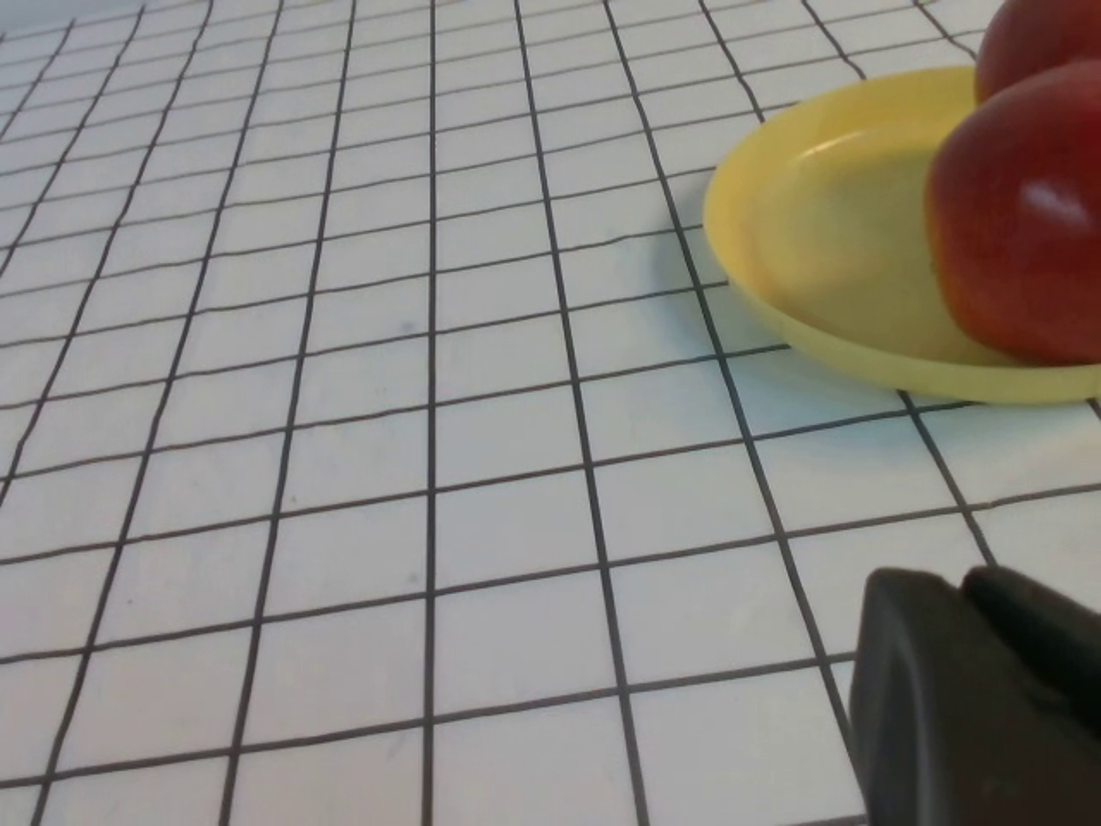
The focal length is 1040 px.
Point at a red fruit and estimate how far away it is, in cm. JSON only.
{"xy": [1015, 179], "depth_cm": 27.0}
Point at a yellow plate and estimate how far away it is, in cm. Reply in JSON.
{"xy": [812, 210], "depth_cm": 39.0}
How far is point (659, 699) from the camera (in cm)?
25.3
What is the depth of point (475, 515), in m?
0.31
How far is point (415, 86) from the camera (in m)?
0.54
